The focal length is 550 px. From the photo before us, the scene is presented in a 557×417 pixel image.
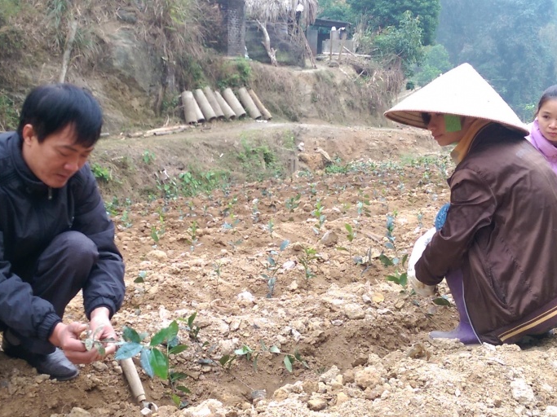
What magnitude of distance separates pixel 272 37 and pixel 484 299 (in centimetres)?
1838

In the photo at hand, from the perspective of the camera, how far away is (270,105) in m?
16.6

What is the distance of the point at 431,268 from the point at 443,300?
0.50m

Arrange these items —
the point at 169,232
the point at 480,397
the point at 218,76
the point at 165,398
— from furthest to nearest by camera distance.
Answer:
the point at 218,76, the point at 169,232, the point at 165,398, the point at 480,397

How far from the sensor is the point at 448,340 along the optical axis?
2.47 metres

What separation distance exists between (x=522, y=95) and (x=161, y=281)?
42639 mm

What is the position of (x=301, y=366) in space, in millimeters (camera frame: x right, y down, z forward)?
(104, 718, 2497)

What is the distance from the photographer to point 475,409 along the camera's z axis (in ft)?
5.99

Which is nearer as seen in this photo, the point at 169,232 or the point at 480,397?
the point at 480,397

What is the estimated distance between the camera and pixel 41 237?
2020mm

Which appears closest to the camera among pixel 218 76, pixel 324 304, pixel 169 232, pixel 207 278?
pixel 324 304

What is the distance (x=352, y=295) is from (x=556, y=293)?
3.38 ft

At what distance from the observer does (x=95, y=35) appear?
37.9 feet

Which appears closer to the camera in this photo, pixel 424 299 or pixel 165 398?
pixel 165 398

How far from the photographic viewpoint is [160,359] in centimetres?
174

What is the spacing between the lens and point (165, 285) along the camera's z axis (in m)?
3.20

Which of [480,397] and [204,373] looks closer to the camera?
[480,397]

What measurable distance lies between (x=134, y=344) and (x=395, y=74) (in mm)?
21297

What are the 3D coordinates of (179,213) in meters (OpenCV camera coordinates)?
(-1.13, 0.06, 6.20)

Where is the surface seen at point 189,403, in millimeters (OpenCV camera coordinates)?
(-359, 789, 2205)

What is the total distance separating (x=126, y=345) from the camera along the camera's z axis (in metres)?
1.71

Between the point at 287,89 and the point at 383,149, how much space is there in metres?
3.82

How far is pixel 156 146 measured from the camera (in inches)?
410
